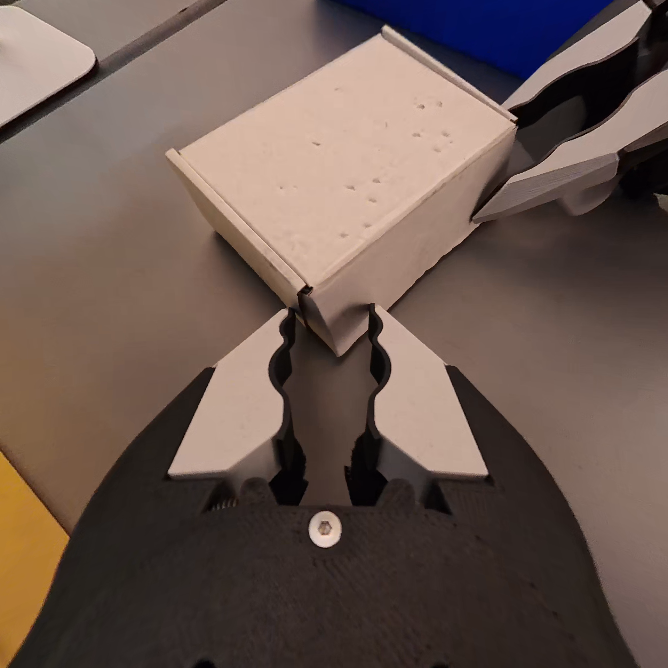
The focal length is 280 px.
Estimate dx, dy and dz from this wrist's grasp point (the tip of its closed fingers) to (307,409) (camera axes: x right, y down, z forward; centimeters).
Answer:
(-1.4, 5.6, 0.2)

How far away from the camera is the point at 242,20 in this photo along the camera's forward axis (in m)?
0.279

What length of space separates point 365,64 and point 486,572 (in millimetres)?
231

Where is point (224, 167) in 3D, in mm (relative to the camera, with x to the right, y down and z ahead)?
(-55, -84, 141)

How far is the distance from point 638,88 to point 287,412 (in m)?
0.212

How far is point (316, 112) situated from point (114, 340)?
17.6 centimetres

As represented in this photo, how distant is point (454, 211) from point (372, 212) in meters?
0.059

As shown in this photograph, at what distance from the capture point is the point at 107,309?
0.578 feet

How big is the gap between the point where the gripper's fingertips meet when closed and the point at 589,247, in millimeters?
180

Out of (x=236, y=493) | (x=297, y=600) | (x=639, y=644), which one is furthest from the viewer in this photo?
(x=639, y=644)

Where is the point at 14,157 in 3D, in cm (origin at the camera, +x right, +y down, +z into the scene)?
(-25.1, -13.9, 22.0)

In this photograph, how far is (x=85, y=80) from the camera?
252 mm

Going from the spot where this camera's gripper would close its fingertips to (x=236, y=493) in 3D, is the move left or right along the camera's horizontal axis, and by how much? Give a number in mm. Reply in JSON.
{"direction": "left", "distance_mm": 22}

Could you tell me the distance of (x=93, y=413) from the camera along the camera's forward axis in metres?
0.155

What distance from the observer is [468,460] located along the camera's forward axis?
6.5 cm

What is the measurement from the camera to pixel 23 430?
0.153 meters

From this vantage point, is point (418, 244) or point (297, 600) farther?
point (418, 244)

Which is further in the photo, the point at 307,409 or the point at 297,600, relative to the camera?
the point at 307,409

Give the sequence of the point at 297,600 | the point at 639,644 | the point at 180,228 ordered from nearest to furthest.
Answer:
1. the point at 297,600
2. the point at 639,644
3. the point at 180,228

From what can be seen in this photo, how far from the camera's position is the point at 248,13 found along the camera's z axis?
11.15 inches

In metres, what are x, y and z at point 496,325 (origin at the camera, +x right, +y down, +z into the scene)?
(0.099, -0.005, 0.170)

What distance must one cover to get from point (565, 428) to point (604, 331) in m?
0.067

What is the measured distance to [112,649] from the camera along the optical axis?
0.038 m

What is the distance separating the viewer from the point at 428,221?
0.475 ft

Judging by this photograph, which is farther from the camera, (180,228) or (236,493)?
(180,228)

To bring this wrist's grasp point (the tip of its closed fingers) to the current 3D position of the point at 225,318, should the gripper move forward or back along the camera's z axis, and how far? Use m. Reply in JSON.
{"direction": "forward", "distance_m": 0.021}

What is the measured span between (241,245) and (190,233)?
2.84 inches
